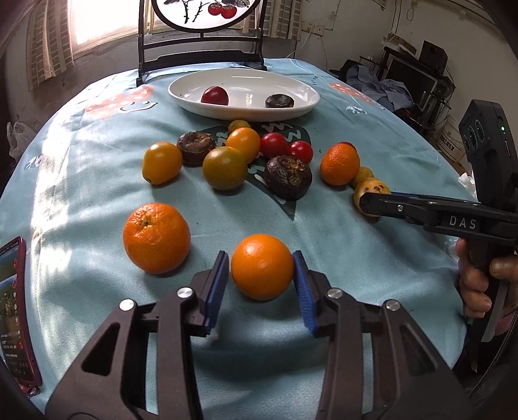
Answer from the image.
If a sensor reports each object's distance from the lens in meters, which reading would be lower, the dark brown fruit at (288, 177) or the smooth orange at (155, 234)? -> the smooth orange
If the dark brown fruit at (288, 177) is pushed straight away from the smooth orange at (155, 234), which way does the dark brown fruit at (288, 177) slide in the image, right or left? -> right
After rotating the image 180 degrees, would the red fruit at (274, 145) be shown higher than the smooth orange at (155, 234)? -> no
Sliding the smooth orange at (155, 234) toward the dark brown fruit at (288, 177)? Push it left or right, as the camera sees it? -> right
